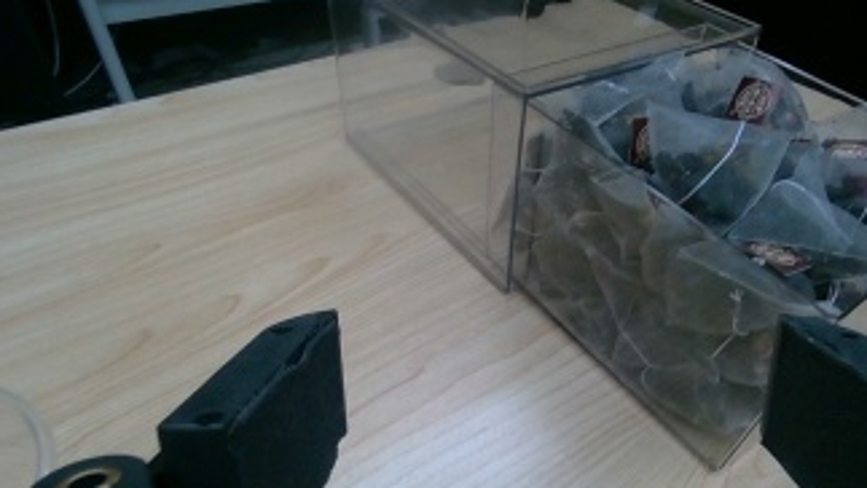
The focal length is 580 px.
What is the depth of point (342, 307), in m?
0.293
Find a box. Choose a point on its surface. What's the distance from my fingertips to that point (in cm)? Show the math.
Where the fingertips would meet: at (546, 352), depth ~ 11.4 cm
Box: at (664, 186), depth ~ 22.1 cm
Ahead = object depth - fingertip depth = 22.1 - 11.4 = 10.7 cm
Right of the fingertips ~ 5.4 cm
Down from the fingertips ~ -5.6 cm
Straight-line distance = sqrt(ahead**2 + right**2 + down**2) = sqrt(10.7**2 + 5.4**2 + (-5.6)**2) = 13.2 cm
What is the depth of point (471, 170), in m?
0.283
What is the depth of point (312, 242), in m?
0.327
